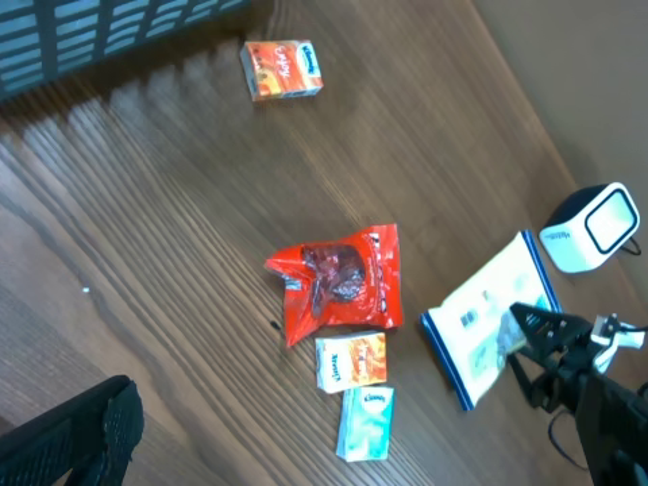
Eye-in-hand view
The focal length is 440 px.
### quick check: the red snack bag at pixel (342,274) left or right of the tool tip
To reach the red snack bag at pixel (342,274), the hand has to go left.

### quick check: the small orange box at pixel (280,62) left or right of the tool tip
To reach the small orange box at pixel (280,62), the hand has to go left.

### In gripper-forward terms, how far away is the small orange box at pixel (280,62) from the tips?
In the pointing direction, the distance still to close between the jaws and the small orange box at pixel (280,62) is 400 mm.

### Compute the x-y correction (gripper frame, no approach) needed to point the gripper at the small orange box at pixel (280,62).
Aligning the claw with the small orange box at pixel (280,62) in the gripper's frame takes 80 mm left and 43 mm up.

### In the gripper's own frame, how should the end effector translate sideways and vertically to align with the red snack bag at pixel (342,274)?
To center the red snack bag at pixel (342,274) on the tool axis, the gripper moves 17 mm left and 142 mm down.

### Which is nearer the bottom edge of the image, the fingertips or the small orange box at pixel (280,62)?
The fingertips are closer to the bottom edge than the small orange box at pixel (280,62).

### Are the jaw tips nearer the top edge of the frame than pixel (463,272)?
No.

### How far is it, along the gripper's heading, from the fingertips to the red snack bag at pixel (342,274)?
Only counting the approach direction, the red snack bag at pixel (342,274) is forward of the fingertip plane by 298 mm.

